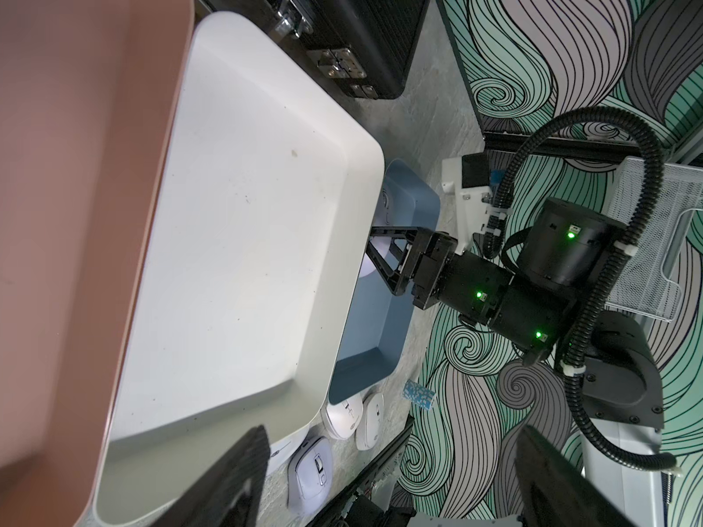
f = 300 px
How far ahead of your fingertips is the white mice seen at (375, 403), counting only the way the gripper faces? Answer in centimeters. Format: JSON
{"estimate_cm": 29.3}

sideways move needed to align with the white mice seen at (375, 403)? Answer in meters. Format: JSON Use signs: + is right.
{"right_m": -0.028}

